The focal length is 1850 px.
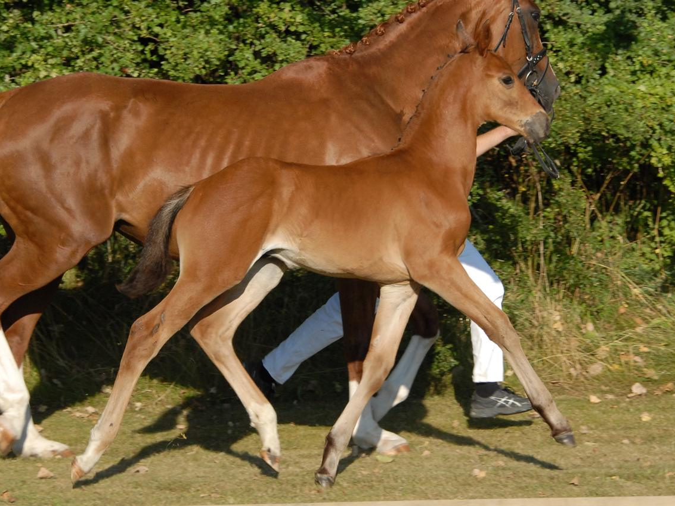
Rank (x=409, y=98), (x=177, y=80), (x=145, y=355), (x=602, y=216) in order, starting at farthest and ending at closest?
(x=602, y=216) > (x=177, y=80) > (x=409, y=98) > (x=145, y=355)

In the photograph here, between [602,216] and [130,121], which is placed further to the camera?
[602,216]

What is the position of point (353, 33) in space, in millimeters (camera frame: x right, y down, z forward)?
(109, -1460, 12266)

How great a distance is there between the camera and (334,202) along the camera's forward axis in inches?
326

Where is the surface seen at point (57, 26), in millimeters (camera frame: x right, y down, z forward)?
(-1766, -1429, 11665)

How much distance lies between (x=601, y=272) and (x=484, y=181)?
1.09 metres

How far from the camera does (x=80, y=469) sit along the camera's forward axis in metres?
8.20

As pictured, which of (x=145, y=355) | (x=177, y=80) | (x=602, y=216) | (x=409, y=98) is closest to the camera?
(x=145, y=355)

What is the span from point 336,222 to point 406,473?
4.53 feet

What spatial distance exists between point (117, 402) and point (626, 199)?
7104mm

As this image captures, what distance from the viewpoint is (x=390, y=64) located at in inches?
398

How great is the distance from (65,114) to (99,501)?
2274 mm

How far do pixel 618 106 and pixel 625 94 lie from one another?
12 cm

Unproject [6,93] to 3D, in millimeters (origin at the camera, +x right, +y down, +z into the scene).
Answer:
(-1763, -849, 9861)

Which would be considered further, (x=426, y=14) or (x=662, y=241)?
(x=662, y=241)

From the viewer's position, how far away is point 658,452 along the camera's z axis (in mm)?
9421

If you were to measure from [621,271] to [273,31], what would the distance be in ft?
10.6

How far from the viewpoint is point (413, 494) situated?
8.17 meters

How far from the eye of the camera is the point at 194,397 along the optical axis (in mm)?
12024

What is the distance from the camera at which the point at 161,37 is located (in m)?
11.7

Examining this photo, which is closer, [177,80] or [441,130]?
[441,130]

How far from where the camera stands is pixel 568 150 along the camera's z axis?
44.7ft

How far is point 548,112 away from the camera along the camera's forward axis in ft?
33.6
